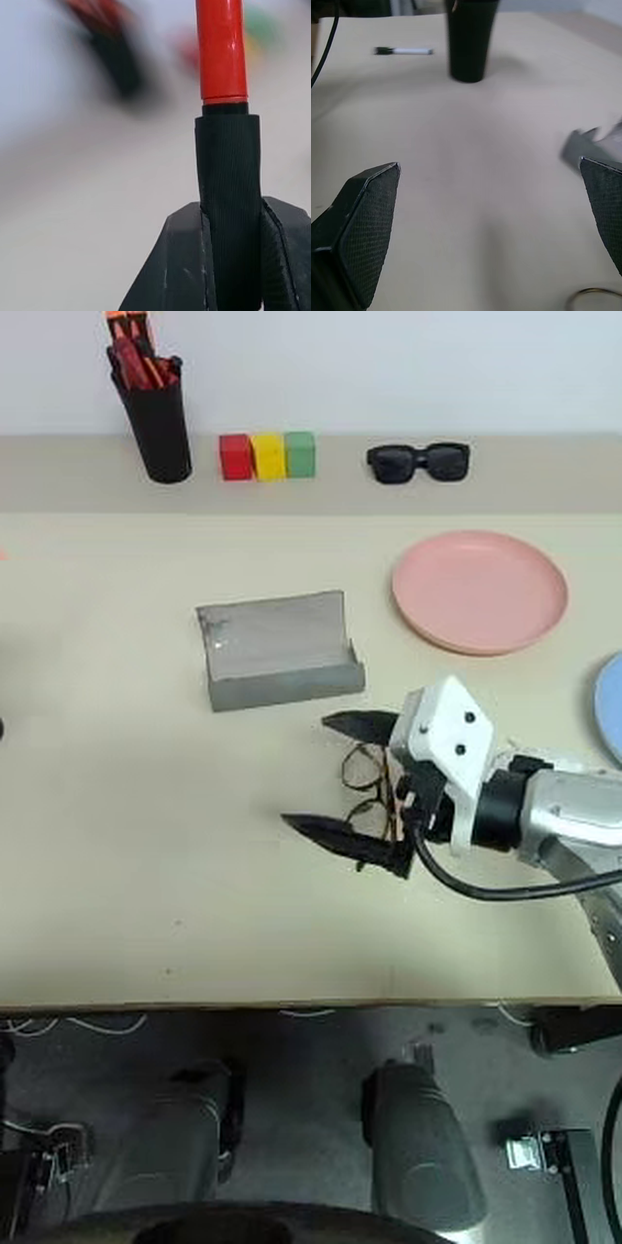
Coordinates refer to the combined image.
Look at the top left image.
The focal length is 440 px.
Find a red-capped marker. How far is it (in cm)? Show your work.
Location: (222, 32)
Edge pixels: (196, 25), (242, 22)
Size in pixels = √((242 − 196)² + (25 − 22)²) = 46 px
True size ≈ 1.0 cm
Distance from the camera = focal length × true size ÷ size in pixels = 440 × 1.0 ÷ 46 = 9.6 cm
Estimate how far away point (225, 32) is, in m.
0.094
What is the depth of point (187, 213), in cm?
9.4
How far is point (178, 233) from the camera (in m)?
0.085
